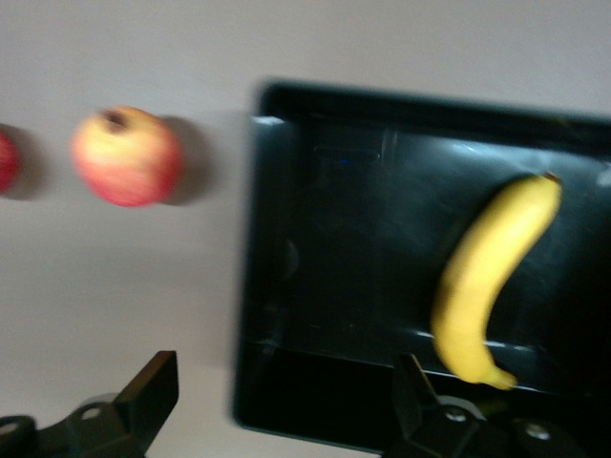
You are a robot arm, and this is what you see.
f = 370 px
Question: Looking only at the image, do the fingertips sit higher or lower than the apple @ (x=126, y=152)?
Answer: Lower.

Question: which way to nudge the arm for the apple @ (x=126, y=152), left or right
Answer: left

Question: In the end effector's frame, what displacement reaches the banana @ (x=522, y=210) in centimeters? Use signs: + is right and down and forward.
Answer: +16.7, -6.9, +11.1

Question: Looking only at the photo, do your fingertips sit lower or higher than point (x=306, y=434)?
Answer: Higher.

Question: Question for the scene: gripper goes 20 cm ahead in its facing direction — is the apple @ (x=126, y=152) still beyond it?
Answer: No.

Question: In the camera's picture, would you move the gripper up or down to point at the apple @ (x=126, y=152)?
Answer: up

